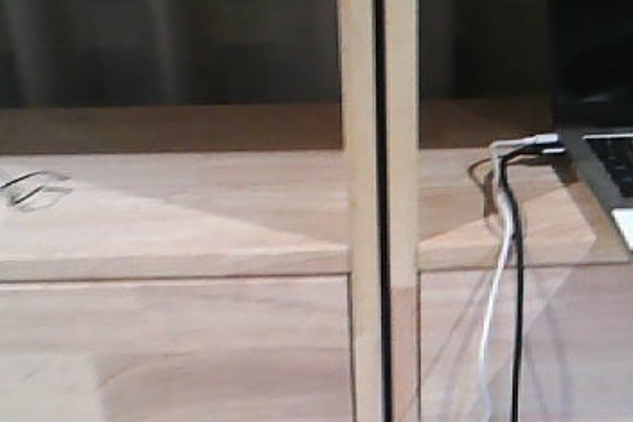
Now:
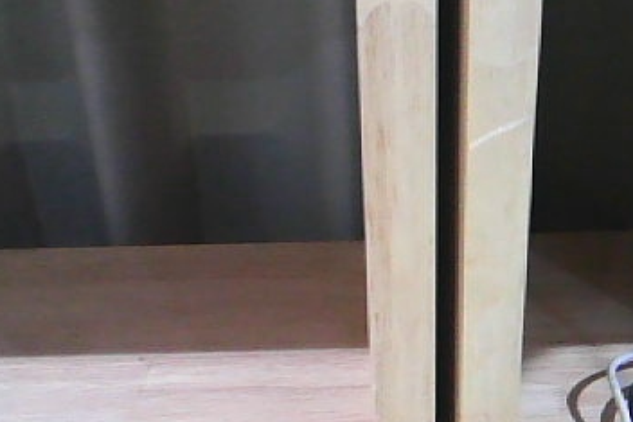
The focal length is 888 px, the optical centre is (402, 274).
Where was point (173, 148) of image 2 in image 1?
[210, 46]
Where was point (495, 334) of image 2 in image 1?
[403, 64]
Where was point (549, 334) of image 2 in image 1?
[462, 141]
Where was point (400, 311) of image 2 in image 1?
[355, 47]
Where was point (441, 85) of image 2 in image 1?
out of view
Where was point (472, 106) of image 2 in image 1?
out of view
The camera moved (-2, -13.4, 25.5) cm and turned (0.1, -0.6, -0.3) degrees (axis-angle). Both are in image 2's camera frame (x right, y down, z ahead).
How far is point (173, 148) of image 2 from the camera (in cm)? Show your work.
In image 1: (210, 46)
Lens distortion: small
With the camera's turn undone = (210, 46) rotated by (-0.1, 0.6, 0.3) degrees = (221, 47)
Disparity in y = 47 − 148 = -101 px
Pixels from centre = 47 − 274 = -227 px
Depth = (focal length × move down − pixels from centre × move ahead) / disparity = (888 × (-13.4) − (-227) × 25.5) / (-101) = (-11899.2 − (-5788.5)) / (-101) = -6110.7 / (-101) = 60.5 cm
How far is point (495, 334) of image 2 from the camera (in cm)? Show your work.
In image 1: (403, 64)
Lens distortion: small
With the camera's turn undone = (403, 64) rotated by (-0.1, 0.6, 0.3) degrees = (413, 66)
Disparity in y = 66 − 334 = -268 px
Pixels from centre = 66 − 274 = -208 px
Depth = (focal length × move down − pixels from centre × move ahead) / disparity = (888 × (-13.4) − (-208) × 25.5) / (-268) = (-11899.2 − (-5304)) / (-268) = -6595.2 / (-268) = 24.6 cm
